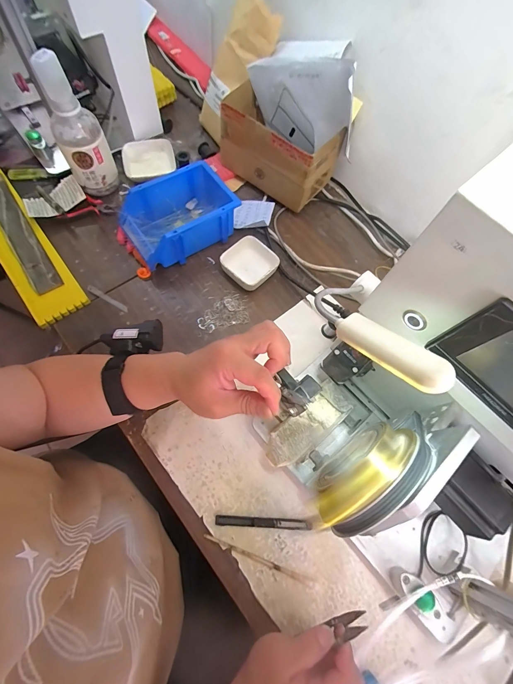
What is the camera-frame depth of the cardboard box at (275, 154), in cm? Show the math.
Opposite edges: (221, 105), (336, 165)
Actual size across the view ≈ 24.8 cm
Size in the image = √((336 − 221)² + (165 − 105)²) = 130 px
Focal length ≈ 310 px
Distance = focal length × actual size / size in the image = 310 × 24.8 / 130 = 59.1 cm
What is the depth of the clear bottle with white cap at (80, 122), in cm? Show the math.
Opposite edges: (36, 50), (109, 195)
Actual size across the view ≈ 26.9 cm
Size in the image = √((109 − 36)² + (195 − 50)²) = 162 px
Distance = focal length × actual size / size in the image = 310 × 26.9 / 162 = 51.5 cm
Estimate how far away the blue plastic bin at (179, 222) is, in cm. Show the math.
Opposite edges: (130, 240), (229, 189)
Actual size across the view ≈ 19.8 cm
Size in the image = √((229 − 130)² + (240 − 189)²) = 111 px
Distance = focal length × actual size / size in the image = 310 × 19.8 / 111 = 55.3 cm
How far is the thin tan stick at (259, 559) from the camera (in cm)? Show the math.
Opposite edges: (204, 536), (312, 583)
Actual size across the view ≈ 15.1 cm
Size in the image = √((312 − 204)² + (583 − 536)²) = 118 px
Distance = focal length × actual size / size in the image = 310 × 15.1 / 118 = 39.7 cm
